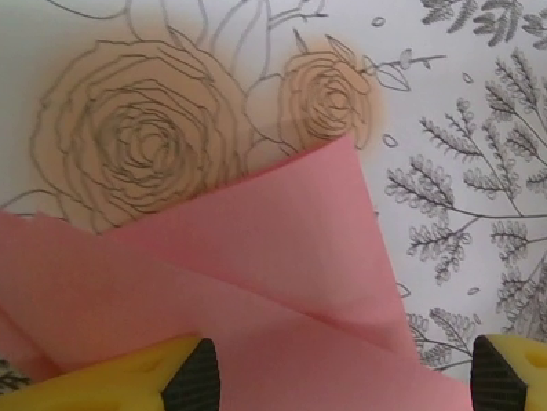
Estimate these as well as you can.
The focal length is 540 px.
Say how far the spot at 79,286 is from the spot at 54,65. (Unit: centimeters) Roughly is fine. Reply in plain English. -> As the crow flies, the spot at 79,286 to the spot at 54,65 is 4 centimeters.
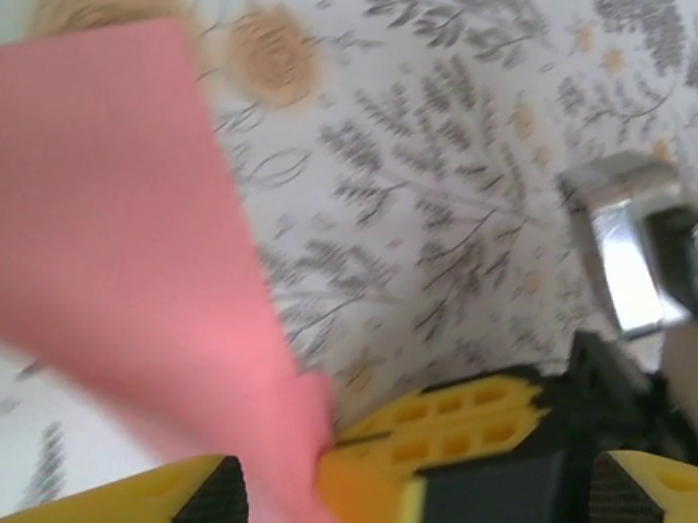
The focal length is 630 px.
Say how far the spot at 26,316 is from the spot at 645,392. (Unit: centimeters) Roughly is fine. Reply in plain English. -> As the crow flies, the spot at 26,316 to the spot at 645,392 is 16 centimeters.
